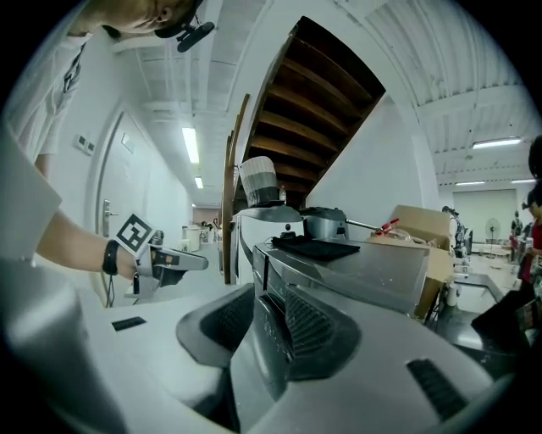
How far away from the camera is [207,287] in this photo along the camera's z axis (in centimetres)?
168.7

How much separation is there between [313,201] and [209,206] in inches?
129.54

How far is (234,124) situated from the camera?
5.083 feet

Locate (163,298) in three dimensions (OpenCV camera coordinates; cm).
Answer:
(-139.6, 101.2, 119.8)

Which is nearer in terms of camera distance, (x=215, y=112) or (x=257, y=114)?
(x=257, y=114)

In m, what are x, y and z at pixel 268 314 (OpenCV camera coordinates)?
(-0.007, 0.281, 0.330)

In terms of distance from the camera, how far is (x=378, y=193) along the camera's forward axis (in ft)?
4.057

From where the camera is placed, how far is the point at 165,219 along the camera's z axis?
220.8 centimetres

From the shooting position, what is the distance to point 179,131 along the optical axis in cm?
172.0

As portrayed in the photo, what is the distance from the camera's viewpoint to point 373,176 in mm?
1267

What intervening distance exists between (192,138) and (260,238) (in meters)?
1.930

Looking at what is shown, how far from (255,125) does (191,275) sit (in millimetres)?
2496

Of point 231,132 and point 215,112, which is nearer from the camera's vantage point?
point 215,112

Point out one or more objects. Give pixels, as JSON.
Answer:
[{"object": "cardboard box", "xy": [419, 225]}]

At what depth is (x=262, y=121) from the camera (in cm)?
106.7

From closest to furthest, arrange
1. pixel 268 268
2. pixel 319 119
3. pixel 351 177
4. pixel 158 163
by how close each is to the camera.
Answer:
pixel 268 268, pixel 319 119, pixel 351 177, pixel 158 163

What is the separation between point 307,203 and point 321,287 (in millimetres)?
2144

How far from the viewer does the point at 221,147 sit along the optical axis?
7.838 feet
